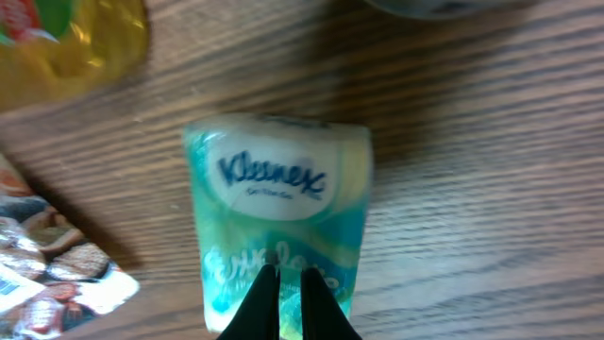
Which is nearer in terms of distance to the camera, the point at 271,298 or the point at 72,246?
the point at 271,298

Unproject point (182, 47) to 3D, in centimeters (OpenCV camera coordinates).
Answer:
(-3.9, -4.1, 10.2)

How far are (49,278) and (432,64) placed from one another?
0.17m

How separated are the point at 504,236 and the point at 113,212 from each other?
0.16 m

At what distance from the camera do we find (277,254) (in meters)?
0.09

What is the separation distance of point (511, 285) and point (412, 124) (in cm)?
7.0

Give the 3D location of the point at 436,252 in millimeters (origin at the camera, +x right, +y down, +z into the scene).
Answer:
(50, 30, 110)

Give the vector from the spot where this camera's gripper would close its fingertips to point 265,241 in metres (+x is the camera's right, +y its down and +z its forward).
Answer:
(-0.010, -0.013, -0.001)

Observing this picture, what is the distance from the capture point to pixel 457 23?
0.08 meters

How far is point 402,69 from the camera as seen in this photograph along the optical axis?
0.298 feet

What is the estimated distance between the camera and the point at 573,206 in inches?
3.71

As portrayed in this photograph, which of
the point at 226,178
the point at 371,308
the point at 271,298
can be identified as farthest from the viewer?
the point at 371,308

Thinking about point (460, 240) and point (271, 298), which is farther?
point (460, 240)

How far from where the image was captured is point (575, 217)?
95 millimetres

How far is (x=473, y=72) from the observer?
87 mm

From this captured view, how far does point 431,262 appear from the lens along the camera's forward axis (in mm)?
112

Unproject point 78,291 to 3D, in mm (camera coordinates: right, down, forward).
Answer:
(-97, 54, 133)

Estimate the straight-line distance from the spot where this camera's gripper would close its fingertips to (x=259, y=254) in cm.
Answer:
1.5

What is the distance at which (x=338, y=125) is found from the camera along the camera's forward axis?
0.10 meters

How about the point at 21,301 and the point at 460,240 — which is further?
the point at 21,301

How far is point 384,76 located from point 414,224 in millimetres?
52

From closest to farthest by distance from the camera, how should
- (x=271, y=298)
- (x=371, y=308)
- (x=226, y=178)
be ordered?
1. (x=271, y=298)
2. (x=226, y=178)
3. (x=371, y=308)

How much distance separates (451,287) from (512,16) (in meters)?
0.09

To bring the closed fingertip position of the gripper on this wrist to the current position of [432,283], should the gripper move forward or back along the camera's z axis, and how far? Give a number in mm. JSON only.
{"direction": "forward", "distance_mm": 20}

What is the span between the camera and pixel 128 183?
0.13 m

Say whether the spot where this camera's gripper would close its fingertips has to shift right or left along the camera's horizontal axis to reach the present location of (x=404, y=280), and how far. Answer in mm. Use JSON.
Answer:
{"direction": "right", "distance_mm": 41}
